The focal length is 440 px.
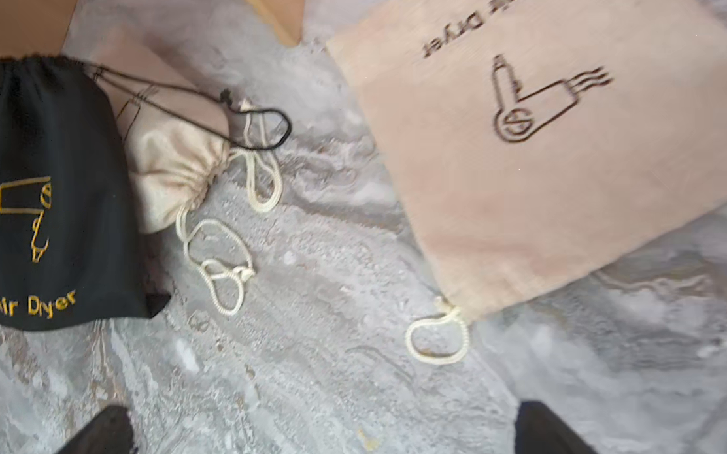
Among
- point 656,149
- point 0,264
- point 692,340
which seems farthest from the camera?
point 0,264

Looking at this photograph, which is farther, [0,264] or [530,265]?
[0,264]

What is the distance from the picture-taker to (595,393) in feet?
0.844

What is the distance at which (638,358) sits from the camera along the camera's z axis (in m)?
0.254

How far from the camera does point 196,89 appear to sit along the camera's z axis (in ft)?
1.272

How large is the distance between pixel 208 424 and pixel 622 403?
0.266m

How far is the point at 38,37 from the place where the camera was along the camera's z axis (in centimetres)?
51.2

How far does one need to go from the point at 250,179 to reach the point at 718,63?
321mm

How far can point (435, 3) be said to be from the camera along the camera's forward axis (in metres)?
0.339

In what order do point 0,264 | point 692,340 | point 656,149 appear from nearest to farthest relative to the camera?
point 692,340 → point 656,149 → point 0,264

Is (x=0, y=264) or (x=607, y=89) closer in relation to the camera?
(x=607, y=89)

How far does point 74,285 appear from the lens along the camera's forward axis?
0.328 meters

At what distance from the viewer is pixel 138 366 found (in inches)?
14.54

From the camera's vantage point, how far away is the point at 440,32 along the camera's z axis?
33.5 cm

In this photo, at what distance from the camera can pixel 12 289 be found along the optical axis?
0.327 m

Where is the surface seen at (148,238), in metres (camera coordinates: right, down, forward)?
(-0.204, 0.009, 0.399)

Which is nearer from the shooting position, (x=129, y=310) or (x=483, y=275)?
(x=483, y=275)

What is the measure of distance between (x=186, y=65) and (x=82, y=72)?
0.147 metres

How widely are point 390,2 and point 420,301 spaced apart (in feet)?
0.730

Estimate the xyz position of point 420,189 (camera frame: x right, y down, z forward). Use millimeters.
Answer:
(38, -26, 310)

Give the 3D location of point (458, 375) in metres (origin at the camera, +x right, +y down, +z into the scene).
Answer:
(0.055, 0.081, 0.282)

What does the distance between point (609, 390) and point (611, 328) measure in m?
0.029

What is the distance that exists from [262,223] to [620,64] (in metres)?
0.269
